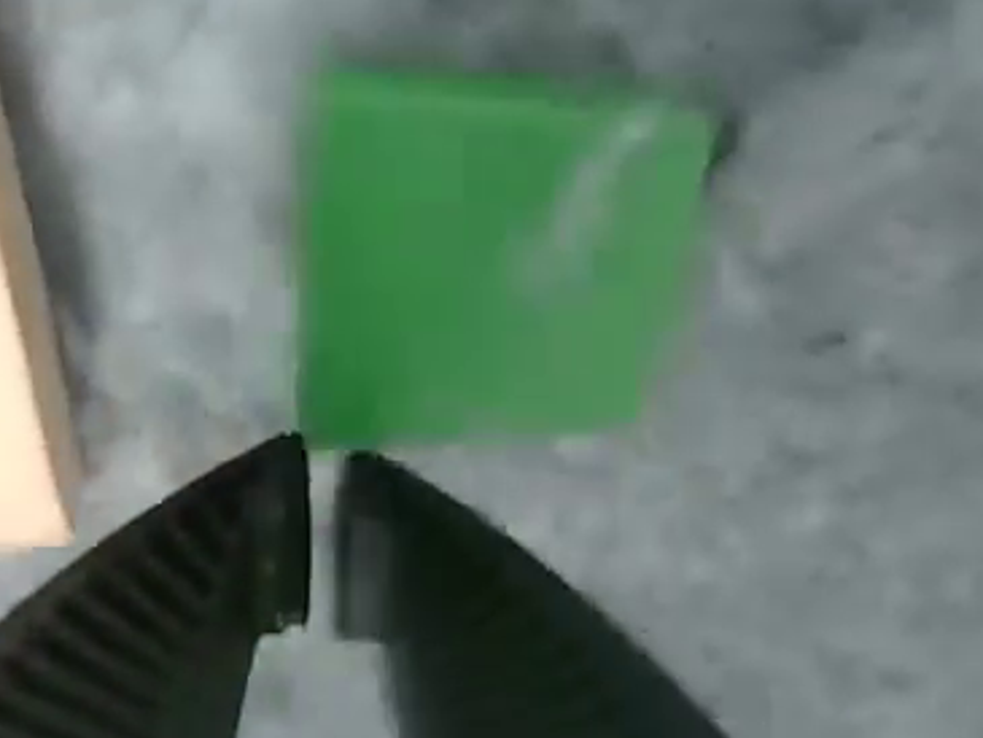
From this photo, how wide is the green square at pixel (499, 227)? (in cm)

roughly 3.9 centimeters

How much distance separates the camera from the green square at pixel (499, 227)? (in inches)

roughly 4.7 inches

